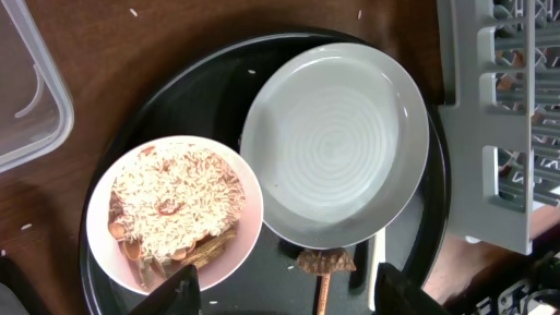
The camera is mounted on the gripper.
Question: distance camera the spot at (147, 134)
Tell me briefly.
Answer: Somewhere near 273 millimetres.

Question: More than 500 millimetres between the camera and the spot at (335, 197)? (yes/no)
Answer: No.

Question: Which is farther out, the spot at (544, 309) or the spot at (165, 158)? Tell me briefly.
Answer: The spot at (544, 309), it's more distant.

